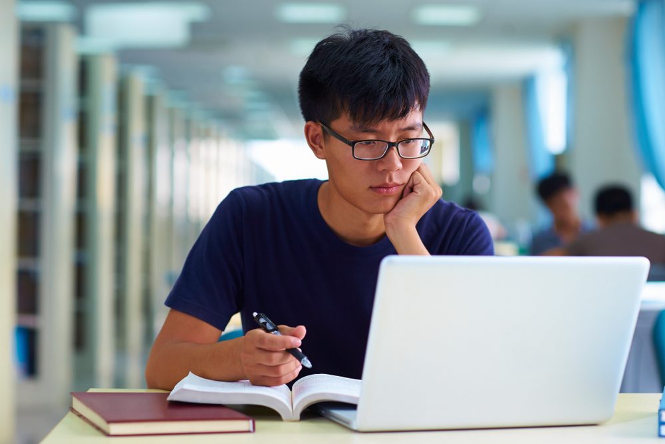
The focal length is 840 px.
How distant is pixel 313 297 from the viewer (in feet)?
5.69

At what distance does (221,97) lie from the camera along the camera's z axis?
13.5 meters

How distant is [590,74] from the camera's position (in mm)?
7762

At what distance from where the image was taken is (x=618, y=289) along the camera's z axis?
1.18 meters

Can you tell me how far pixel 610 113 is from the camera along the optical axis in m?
7.73

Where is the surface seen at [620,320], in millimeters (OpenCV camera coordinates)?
(414, 141, 1202)

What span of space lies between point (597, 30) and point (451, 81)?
425cm

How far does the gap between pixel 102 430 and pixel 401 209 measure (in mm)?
757

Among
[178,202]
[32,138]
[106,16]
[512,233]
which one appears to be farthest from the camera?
[178,202]

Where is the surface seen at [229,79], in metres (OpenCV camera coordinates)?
(-1.45, -2.00, 11.77)

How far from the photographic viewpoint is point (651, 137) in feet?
20.1

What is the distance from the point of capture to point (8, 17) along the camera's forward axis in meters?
3.96

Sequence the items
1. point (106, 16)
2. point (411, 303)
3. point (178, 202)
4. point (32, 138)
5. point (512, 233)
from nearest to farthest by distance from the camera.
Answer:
point (411, 303) → point (32, 138) → point (106, 16) → point (512, 233) → point (178, 202)

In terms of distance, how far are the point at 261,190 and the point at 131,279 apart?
679cm

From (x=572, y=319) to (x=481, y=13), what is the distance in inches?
277

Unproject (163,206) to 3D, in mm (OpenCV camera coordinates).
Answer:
(-2142, -203, 10641)

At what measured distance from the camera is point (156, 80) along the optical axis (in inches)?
458

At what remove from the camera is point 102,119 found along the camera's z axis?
6.92 meters

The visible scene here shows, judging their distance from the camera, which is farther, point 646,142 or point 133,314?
point 133,314

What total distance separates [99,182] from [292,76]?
15.9 feet

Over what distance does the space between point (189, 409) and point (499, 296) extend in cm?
49

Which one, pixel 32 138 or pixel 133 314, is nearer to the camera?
pixel 32 138

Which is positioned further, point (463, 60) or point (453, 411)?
point (463, 60)
